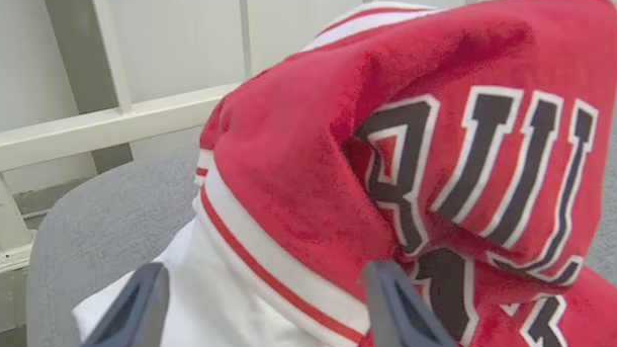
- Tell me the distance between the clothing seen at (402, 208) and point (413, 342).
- 2.4 in.
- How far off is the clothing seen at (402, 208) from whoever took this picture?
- 5.5 in.
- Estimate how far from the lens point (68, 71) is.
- 29.1 in.
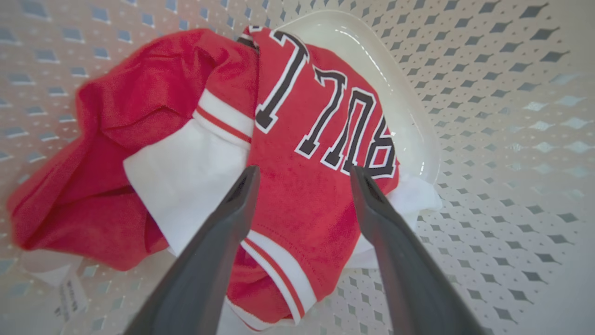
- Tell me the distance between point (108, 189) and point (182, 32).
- 3.6 in.
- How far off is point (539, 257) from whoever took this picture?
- 4.0 in.
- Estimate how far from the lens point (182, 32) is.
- 4.4 in.
